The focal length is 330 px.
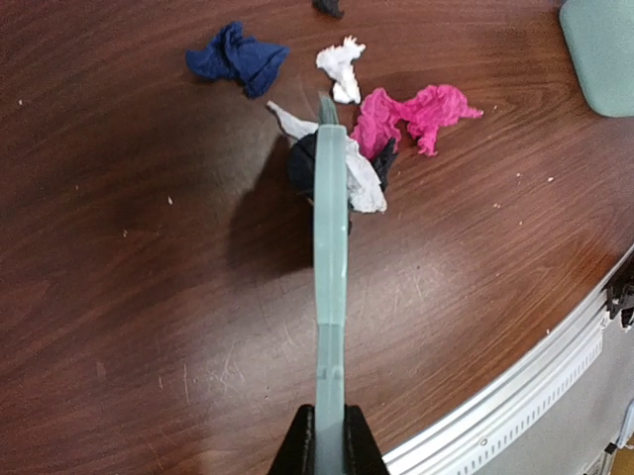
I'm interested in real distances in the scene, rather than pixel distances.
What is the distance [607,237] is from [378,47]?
16.88 inches

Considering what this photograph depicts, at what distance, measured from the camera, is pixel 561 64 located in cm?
31.7

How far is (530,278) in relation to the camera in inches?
12.56

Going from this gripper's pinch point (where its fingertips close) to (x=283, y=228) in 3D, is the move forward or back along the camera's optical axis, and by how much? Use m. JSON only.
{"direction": "forward", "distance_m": 0.141}

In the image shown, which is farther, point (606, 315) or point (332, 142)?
point (606, 315)

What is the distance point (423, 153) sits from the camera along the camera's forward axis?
26.2 cm

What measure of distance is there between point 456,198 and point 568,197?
0.191 metres

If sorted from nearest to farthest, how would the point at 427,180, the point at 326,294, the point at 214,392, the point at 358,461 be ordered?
1. the point at 358,461
2. the point at 326,294
3. the point at 214,392
4. the point at 427,180

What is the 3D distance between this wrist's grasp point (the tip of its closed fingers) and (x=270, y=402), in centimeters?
17.2

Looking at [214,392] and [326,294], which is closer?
[326,294]

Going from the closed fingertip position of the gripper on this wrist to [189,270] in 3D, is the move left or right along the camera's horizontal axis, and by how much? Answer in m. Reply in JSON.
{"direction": "left", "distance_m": 0.095}

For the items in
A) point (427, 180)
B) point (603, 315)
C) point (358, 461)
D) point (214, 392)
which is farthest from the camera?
point (603, 315)

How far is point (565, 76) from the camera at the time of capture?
32.0cm

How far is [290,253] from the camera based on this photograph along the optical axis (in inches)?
9.34

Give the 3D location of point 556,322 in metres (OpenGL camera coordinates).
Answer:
(0.292, -0.095, -0.346)

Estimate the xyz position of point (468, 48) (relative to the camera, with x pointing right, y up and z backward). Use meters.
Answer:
(0.140, 0.195, -0.268)

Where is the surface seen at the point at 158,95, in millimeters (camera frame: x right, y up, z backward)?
(-117, 106, -197)

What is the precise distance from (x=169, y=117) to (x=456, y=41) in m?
0.266

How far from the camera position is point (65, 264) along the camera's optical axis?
18.8 centimetres

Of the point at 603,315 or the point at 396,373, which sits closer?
the point at 396,373

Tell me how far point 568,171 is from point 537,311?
0.175 metres

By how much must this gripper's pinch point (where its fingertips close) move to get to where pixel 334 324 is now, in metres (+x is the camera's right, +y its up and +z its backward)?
(0.002, 0.029, -0.011)

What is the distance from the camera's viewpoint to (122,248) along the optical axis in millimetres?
201

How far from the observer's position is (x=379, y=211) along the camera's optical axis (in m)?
0.254

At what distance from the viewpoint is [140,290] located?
20.7 cm

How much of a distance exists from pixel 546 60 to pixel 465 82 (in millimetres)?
166

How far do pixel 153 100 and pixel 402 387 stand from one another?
0.310m
